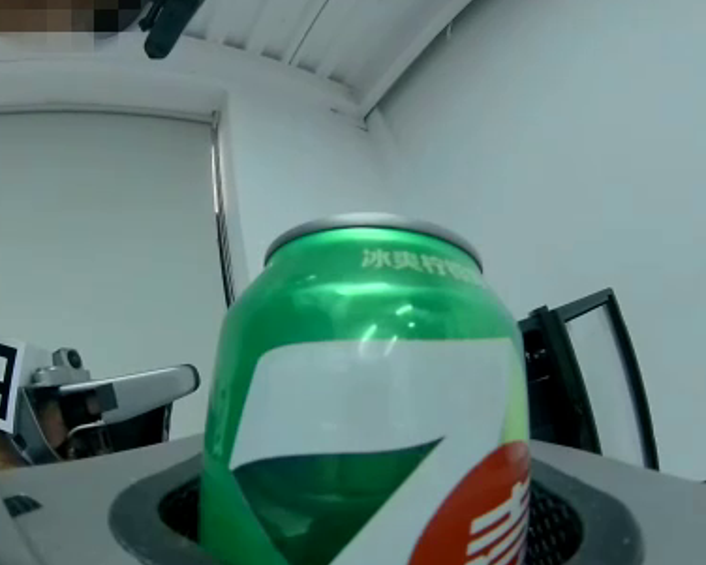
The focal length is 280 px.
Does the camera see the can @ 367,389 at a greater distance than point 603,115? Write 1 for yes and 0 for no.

0

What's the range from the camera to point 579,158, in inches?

39.0 inches, roughly.

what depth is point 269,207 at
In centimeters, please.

119.3 centimeters from the camera.

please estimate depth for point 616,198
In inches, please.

Close to 34.8 inches.

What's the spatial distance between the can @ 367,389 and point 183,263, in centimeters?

Somewhere around 130.0 centimeters.

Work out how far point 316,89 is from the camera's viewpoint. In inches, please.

Roughly 64.8 inches from the viewpoint.

